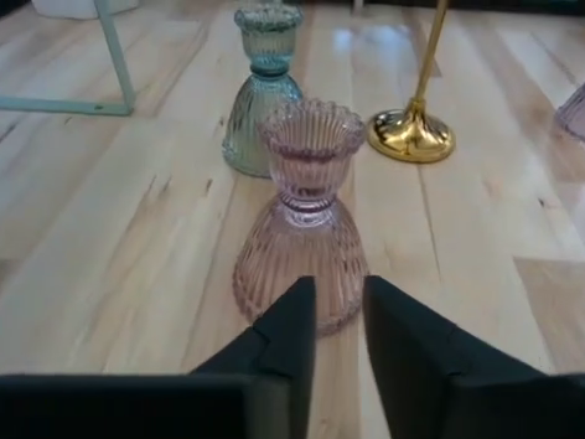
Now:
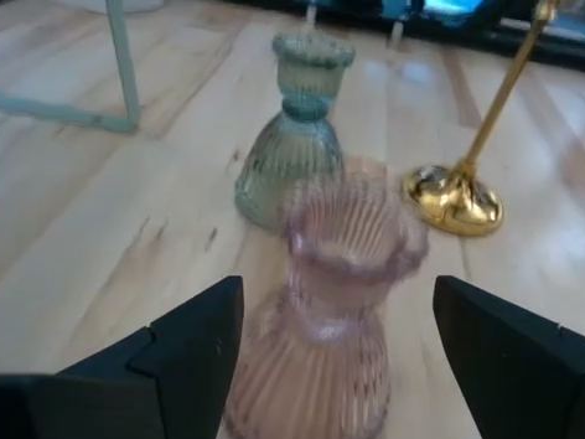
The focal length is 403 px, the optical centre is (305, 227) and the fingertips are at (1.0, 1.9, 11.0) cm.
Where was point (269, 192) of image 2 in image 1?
[250, 144]
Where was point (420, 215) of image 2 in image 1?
[383, 150]
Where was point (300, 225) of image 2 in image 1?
[275, 134]
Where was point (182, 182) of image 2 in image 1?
[178, 148]
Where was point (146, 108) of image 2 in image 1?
[140, 93]
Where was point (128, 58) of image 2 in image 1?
[119, 51]
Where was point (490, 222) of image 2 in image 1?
[442, 146]
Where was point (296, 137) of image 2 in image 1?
[266, 94]
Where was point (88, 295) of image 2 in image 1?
[115, 237]
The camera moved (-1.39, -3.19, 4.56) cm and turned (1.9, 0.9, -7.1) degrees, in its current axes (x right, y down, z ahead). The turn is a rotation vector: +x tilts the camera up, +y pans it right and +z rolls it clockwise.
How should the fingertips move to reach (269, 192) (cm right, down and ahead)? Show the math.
In image 1: (250, 144)
Lens distortion: small
Without the rotation = (250, 144) rotated by (-1.9, -0.9, 7.1) degrees = (254, 151)
Parallax in y = 151 - 192 = -41 px
Pixels from centre = 151 - 227 = -76 px
Depth = (focal length * move down - pixels from centre * move ahead) / parallax = (403 * (-3.19) - (-76) * 4.56) / (-41) = (-1285.57 - (-346.56)) / (-41) = -939.01 / (-41) = 22.9 cm
Right of the camera = (x - centre x) * depth / focal length = (269 - 305) * 22.9 / 403 = -2.0 cm
Down from the camera = (y - centre y) * depth / focal length = (192 - 227) * 22.9 / 403 = -2.0 cm
Offset = (right, down, depth) - fingertips = (-2.0, -2.0, 22.9) - (1.0, 1.9, 11.0) = (-3.0, -3.9, 11.9) cm
If I closed now, would that point be between the fingertips? no
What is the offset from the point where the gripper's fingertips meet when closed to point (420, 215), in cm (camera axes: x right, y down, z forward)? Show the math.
In image 1: (383, 150)
Lens distortion: small
Without the rotation = (383, 150) rotated by (-1.9, -0.9, 7.1) degrees = (384, 174)
Parallax in y = 174 - 215 = -41 px
Pixels from centre = 174 - 227 = -53 px
Depth = (focal length * move down - pixels from centre * move ahead) / parallax = (403 * (-3.19) - (-53) * 4.56) / (-41) = (-1285.57 - (-241.68)) / (-41) = -1043.89 / (-41) = 25.5 cm
Right of the camera = (x - centre x) * depth / focal length = (420 - 305) * 25.5 / 403 = 7.3 cm
Down from the camera = (y - centre y) * depth / focal length = (215 - 227) * 25.5 / 403 = -0.8 cm
Offset = (right, down, depth) - fingertips = (7.3, -0.8, 25.5) - (1.0, 1.9, 11.0) = (6.3, -2.7, 14.5) cm
If I closed now, would that point be between the fingertips? no
